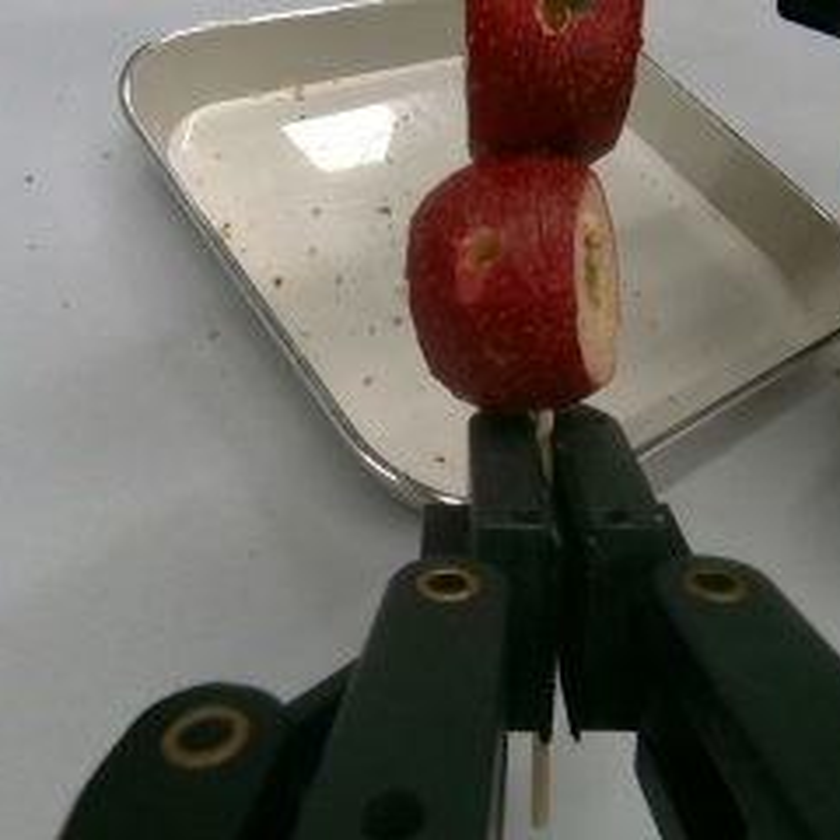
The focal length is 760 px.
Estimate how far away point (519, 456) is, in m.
0.087
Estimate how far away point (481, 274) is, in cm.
8.0
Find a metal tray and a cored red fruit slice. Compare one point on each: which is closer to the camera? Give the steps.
Metal tray: pixel (295, 110), depth ≈ 20.4 cm
Cored red fruit slice: pixel (512, 257), depth ≈ 7.9 cm
Compare the depths: 7.9 < 20.4
Closer to the camera: cored red fruit slice
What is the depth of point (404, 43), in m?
0.223
